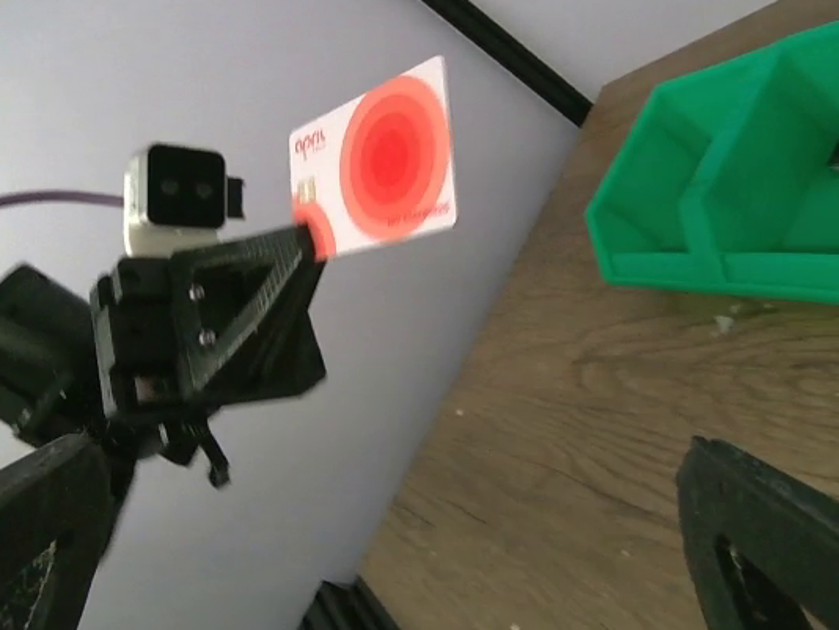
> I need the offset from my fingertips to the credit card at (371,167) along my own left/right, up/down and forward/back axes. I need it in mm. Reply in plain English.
Along the gripper's own axes, the credit card at (371,167) is offset from the fingertips by 7 millimeters to the left, 10 millimeters up and 131 millimeters forward.
